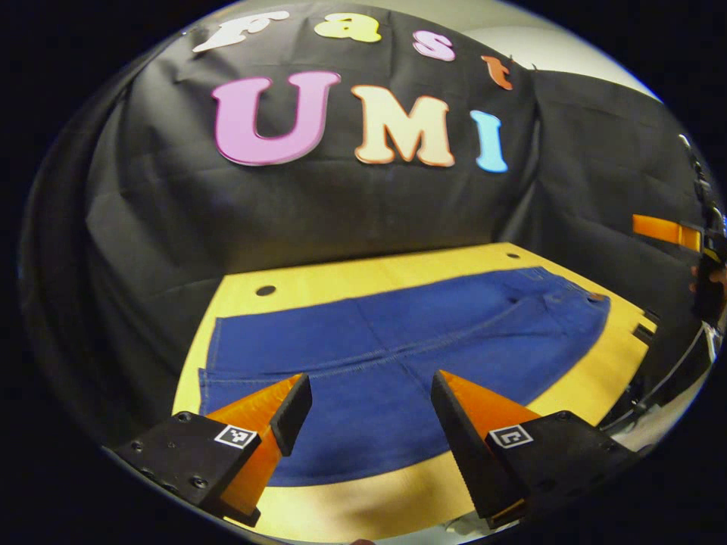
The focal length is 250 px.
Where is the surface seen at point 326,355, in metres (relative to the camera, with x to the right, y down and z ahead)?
(-0.059, 0.144, 0.350)

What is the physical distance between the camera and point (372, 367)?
31.9 cm

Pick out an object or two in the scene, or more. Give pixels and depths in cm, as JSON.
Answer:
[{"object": "wooden table", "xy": [313, 284], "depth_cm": 62.2}]

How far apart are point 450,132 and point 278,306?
0.763m

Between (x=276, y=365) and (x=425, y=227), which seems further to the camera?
(x=425, y=227)

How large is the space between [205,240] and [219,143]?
0.322 meters

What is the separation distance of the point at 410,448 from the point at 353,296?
397 millimetres

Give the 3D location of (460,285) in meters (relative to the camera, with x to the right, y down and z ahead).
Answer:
(0.230, 0.035, 0.543)

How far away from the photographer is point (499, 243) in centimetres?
87.2

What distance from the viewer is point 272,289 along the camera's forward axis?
0.602m

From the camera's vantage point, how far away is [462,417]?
0.083 meters

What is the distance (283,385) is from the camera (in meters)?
0.121

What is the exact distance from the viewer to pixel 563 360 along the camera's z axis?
0.268 meters

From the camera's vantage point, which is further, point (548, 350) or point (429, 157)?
point (429, 157)

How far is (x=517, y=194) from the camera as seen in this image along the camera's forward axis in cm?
77.9

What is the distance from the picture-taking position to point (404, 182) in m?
0.659

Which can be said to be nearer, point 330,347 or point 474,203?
point 330,347

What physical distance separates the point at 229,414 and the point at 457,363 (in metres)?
0.309
